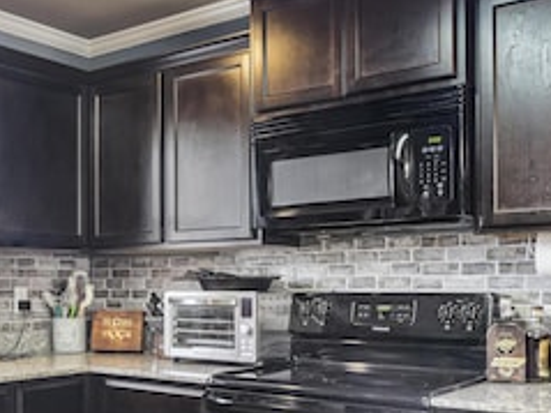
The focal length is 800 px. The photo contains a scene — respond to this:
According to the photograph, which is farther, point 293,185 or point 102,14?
point 102,14

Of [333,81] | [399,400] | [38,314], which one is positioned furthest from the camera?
[38,314]

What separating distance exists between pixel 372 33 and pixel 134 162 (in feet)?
4.28

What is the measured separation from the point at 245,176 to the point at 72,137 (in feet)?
3.06

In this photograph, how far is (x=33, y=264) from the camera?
3.96m

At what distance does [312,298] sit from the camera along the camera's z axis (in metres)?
3.49

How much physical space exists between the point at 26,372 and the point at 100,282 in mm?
1220

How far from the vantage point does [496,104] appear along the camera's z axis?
2.92 meters

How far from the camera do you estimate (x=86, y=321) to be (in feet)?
13.2

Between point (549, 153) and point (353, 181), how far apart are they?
0.67 meters

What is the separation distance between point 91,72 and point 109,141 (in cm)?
35

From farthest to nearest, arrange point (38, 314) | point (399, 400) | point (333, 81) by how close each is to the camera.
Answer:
point (38, 314), point (333, 81), point (399, 400)

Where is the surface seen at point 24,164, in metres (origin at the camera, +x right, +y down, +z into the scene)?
(-1.15, -0.20, 3.56)

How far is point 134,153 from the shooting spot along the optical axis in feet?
12.5

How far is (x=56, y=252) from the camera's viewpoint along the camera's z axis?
4048 millimetres

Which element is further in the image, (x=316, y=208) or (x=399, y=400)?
(x=316, y=208)

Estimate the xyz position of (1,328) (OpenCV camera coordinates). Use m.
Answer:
(-1.33, 0.59, 3.68)

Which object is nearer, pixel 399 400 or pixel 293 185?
pixel 399 400

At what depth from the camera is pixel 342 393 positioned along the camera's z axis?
269cm

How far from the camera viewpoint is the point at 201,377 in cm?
308

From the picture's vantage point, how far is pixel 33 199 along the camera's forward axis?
3597mm

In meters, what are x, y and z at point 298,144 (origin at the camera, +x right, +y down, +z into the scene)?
(0.08, -0.24, 3.26)

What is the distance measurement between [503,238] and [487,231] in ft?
1.12
